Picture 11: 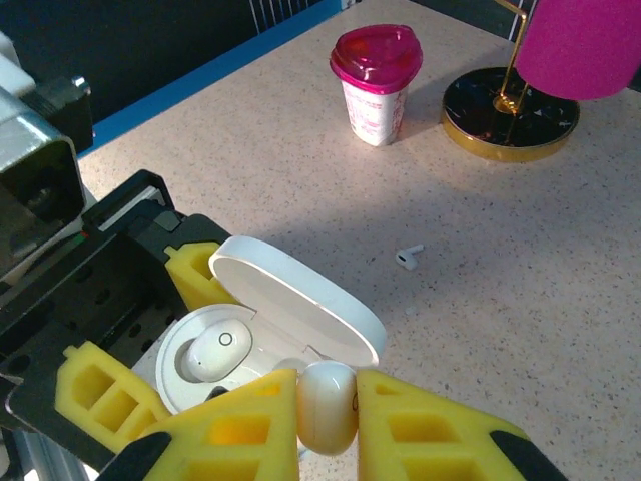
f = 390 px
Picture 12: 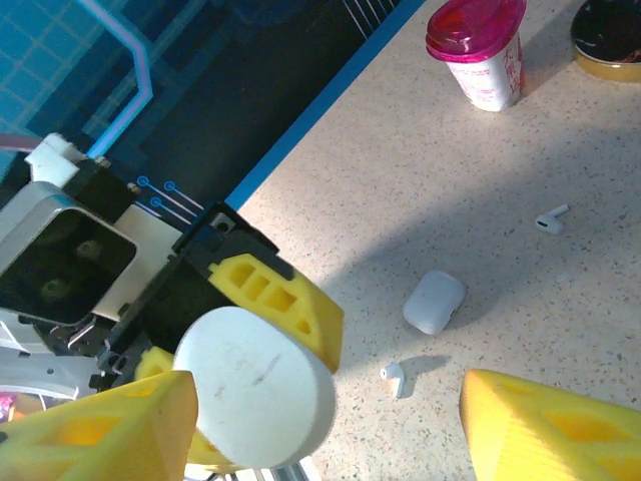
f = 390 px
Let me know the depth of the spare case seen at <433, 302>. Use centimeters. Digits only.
36.8
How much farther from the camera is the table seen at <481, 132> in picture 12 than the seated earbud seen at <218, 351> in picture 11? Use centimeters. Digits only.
33.1
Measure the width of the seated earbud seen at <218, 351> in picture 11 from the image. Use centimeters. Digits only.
1.5
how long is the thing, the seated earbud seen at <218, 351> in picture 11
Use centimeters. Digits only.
2.4
